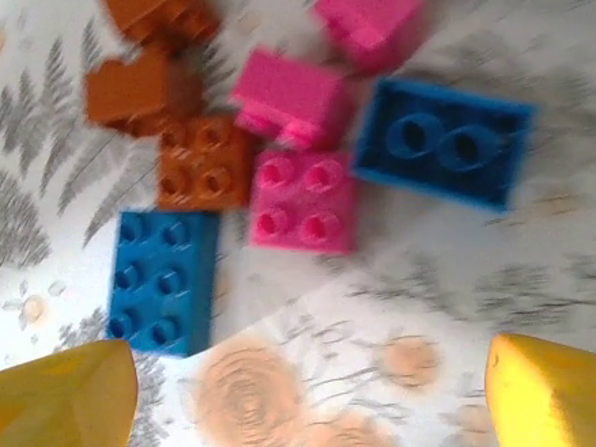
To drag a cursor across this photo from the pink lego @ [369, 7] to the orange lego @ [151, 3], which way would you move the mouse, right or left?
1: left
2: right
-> 1
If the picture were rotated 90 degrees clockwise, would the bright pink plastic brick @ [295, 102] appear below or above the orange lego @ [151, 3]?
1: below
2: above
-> 1
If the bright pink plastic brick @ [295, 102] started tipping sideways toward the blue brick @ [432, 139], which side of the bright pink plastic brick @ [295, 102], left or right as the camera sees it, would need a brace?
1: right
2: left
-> 1
